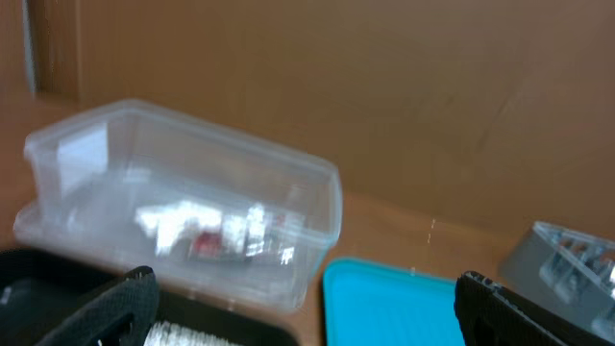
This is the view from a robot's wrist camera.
<question>Estimate how far from the lens the point at column 545, row 202 is. (Unit: cm) Round it. Leave out the unit.</question>
<answer>66</answer>
<question>Estimate how far from the lens the point at column 97, row 117 is. (Unit: cm) Round it. Leave out the unit.</question>
<answer>38</answer>
<question>Estimate how far from the lens the point at column 470, row 287 is. (Unit: cm) Round it. Leave out the unit.</question>
<answer>9</answer>
